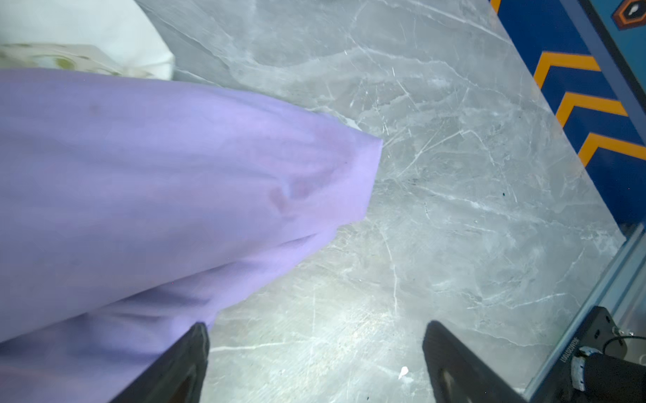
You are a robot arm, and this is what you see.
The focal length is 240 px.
From the viewpoint of this photo, the spot at pixel (x=541, y=262) is 34 centimeters away.
The distance between the camera and the cloth at pixel (x=153, y=183) comes out to 15 centimeters.
Of the spot at pixel (x=109, y=332) and the spot at pixel (x=70, y=46), the lower depth value goes to the spot at pixel (x=109, y=332).
The cloth at pixel (x=153, y=183) and the spot at pixel (x=109, y=332) sit about 9 centimeters from each other.
